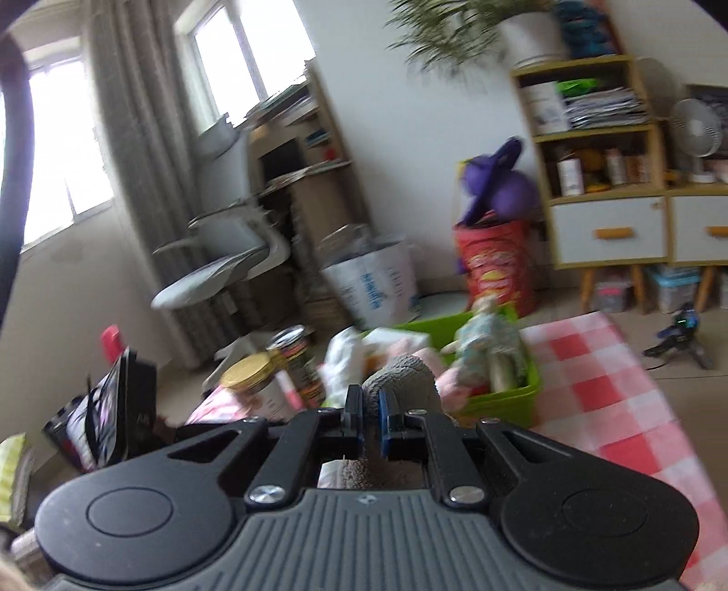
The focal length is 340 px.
Could you check which is nearer to the camera, the surface at column 167, row 106 or the green basket @ column 509, row 402?
(A) the green basket @ column 509, row 402
(B) the surface at column 167, row 106
A
distance from the surface at column 167, row 363 to the green basket @ column 509, row 402?
(A) 21.2 centimetres
(B) 43.5 centimetres
(C) 182.9 centimetres
(D) 89.2 centimetres
C
Depth estimate for the surface at column 211, row 445, please.
(A) 2.3 centimetres
(B) 7.4 centimetres
(C) 5.0 centimetres
(D) 3.4 centimetres
B
Can you tell how far the surface at column 379, row 207 is from the camera?
(A) 146.1 centimetres
(B) 88.0 centimetres
(C) 53.0 centimetres
(D) 31.9 centimetres
A
Which is farther out, the surface at column 167, row 363 or the surface at column 524, row 62?
(A) the surface at column 167, row 363
(B) the surface at column 524, row 62
A
